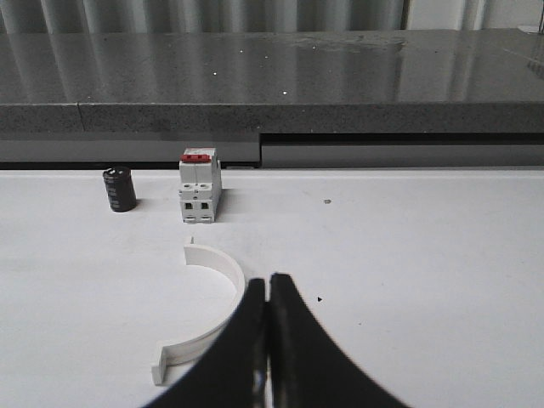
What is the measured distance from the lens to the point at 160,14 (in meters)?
1.001

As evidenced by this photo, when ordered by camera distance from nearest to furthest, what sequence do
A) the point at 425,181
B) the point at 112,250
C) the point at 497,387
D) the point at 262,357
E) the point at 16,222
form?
the point at 262,357 < the point at 497,387 < the point at 112,250 < the point at 16,222 < the point at 425,181

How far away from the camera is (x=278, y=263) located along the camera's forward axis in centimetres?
40.6

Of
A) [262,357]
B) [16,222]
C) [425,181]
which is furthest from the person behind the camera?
[425,181]

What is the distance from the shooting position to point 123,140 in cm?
56.8

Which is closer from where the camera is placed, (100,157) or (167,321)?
(167,321)

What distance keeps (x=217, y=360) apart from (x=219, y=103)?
48.2cm

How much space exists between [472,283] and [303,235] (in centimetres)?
16.3

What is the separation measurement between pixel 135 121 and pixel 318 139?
24.4 centimetres

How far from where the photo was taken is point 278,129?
1.773 feet

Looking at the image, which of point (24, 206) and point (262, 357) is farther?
point (24, 206)

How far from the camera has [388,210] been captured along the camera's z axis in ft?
1.593

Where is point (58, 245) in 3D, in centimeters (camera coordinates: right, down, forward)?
(-22.0, 5.3, 44.0)

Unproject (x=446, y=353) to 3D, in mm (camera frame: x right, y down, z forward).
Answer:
(130, 117, 310)

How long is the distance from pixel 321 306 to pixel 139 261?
184 millimetres

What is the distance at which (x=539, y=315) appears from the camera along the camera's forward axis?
340mm

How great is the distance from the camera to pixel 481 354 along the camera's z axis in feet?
1.010

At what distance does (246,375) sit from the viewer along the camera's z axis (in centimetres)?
6.9

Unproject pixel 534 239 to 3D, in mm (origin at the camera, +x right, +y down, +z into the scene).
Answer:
(270, 46, 431)

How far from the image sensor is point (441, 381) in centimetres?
29.0

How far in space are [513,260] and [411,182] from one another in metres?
0.168

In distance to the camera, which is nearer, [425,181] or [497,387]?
[497,387]

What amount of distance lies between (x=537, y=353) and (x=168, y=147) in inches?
18.09
